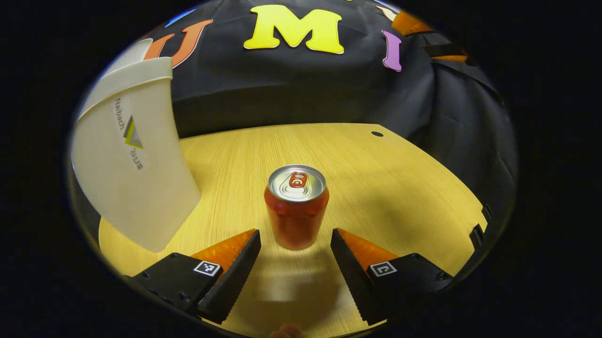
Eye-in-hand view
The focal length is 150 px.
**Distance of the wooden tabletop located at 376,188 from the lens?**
~27.3 cm

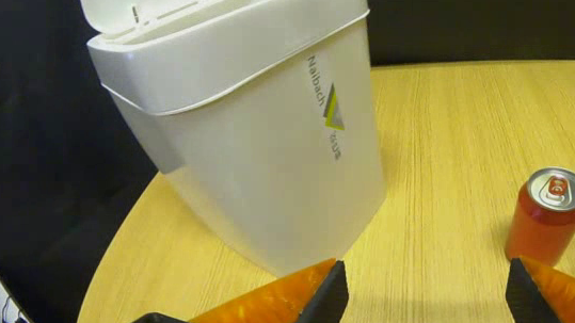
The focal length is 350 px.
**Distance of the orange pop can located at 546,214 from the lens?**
~19.4 cm

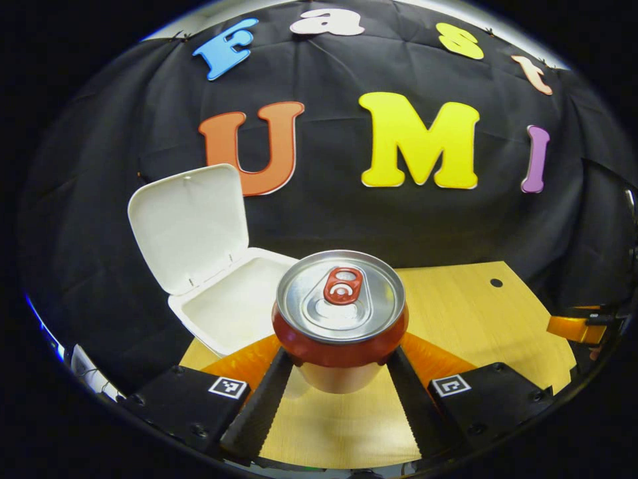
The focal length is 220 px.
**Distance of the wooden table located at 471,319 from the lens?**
~43.0 cm

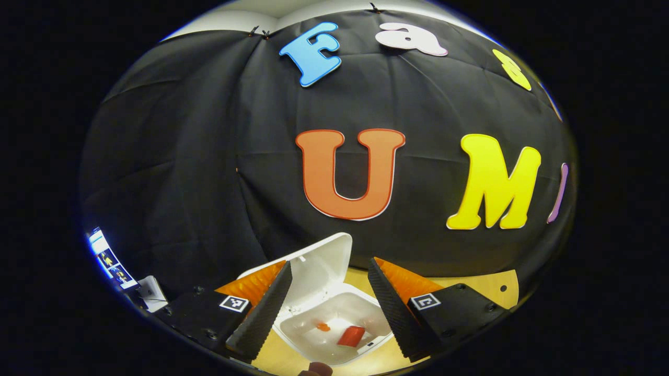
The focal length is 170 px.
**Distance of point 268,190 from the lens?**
~53.6 cm

